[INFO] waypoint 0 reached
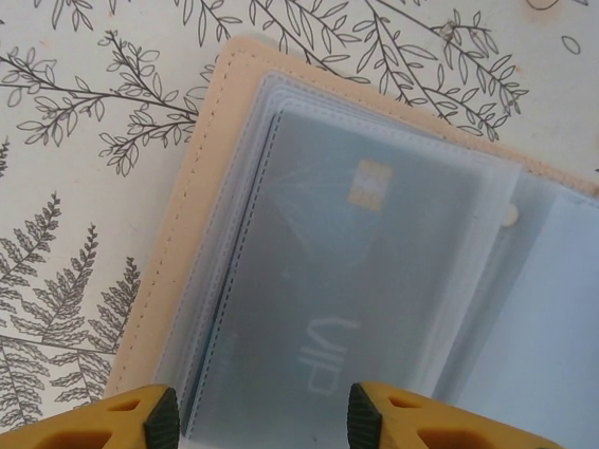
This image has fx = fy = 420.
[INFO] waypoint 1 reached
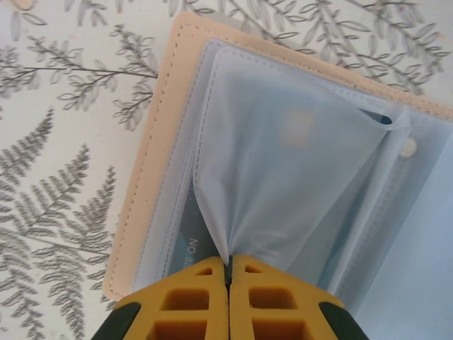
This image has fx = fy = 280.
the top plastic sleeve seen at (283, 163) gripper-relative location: 18 mm to the right, then 32 mm up, then 16 mm forward.
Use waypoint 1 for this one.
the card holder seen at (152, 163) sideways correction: 28 mm to the left.
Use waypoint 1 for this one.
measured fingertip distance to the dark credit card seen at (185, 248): 19 mm.
